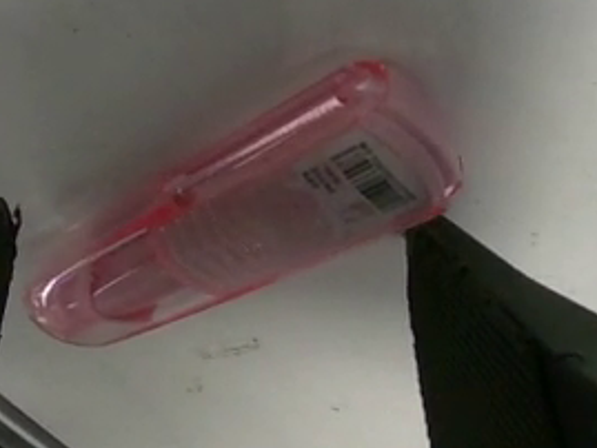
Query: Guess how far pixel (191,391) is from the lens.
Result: 19.6 centimetres.
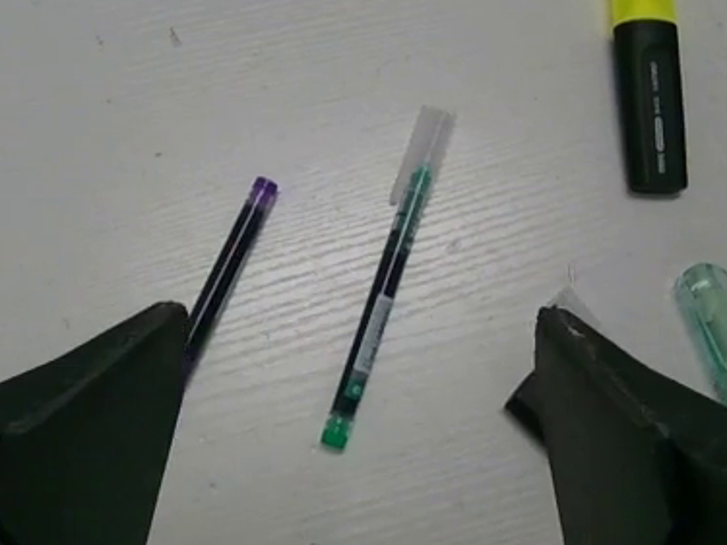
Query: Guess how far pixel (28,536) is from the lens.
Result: 9.0 centimetres.
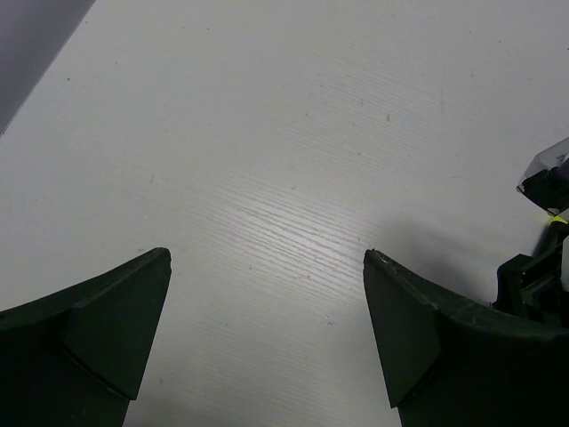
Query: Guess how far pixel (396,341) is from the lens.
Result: 10.7 centimetres.
